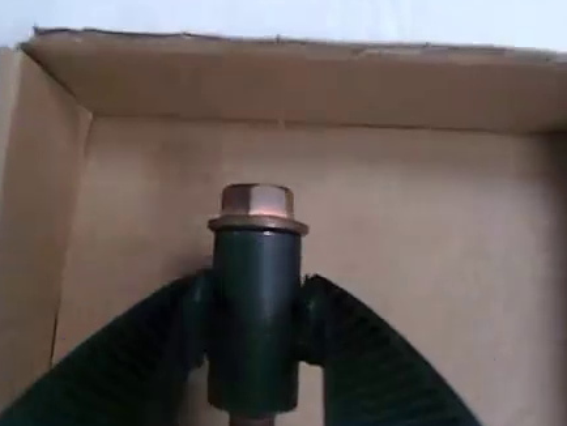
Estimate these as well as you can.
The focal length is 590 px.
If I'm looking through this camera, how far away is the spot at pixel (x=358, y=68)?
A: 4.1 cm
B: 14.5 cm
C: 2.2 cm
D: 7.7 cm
B: 14.5 cm
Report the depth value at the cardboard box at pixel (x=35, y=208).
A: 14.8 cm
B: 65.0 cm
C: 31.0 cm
A: 14.8 cm
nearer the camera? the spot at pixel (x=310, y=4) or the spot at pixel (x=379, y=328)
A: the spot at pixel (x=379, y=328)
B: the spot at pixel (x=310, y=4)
A: the spot at pixel (x=379, y=328)
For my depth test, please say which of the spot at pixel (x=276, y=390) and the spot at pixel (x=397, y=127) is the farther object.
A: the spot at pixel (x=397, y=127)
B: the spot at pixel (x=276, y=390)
A: the spot at pixel (x=397, y=127)
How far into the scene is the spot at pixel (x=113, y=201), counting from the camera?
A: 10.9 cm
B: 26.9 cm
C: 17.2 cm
C: 17.2 cm
